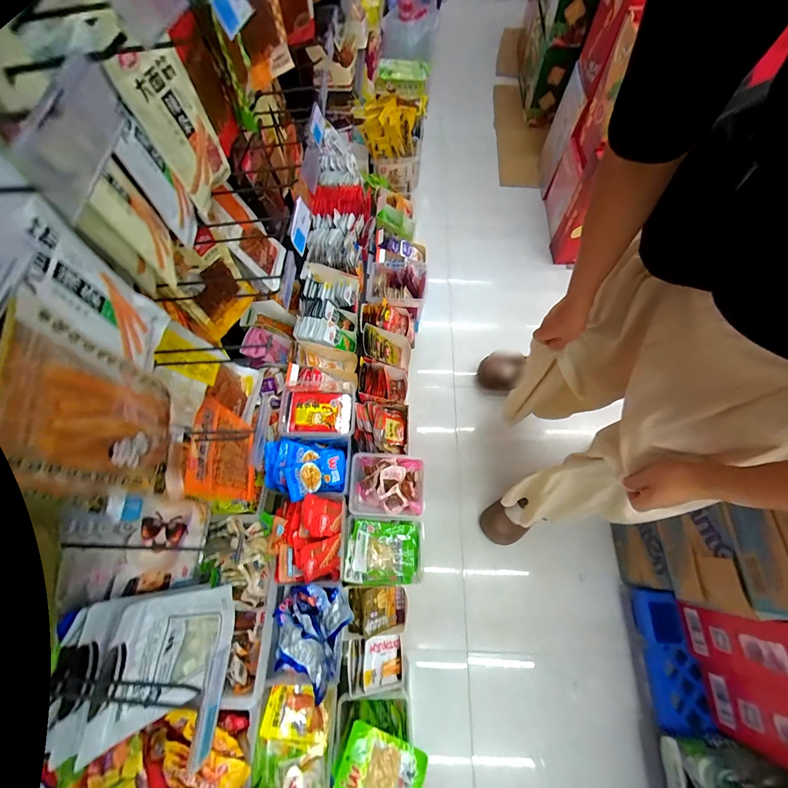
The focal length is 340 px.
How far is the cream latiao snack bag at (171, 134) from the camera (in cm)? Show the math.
Endpoints: (113, 55), (202, 214)
Actual span: about 28.7 cm
Apparent span = sqrt((202 - 113)^2 + (214 - 55)^2) = 182 px
Distance from the camera = focal length * actual span / apparent span = 340 * 28.7 / 182 = 53.6 cm
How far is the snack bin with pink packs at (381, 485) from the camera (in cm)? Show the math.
Endpoints: (349, 486), (423, 486)
Actual span: about 20.3 cm
Apparent span = 423 - 349 = 74 px
Distance from the camera = focal length * actual span / apparent span = 340 * 20.3 / 74 = 93.3 cm
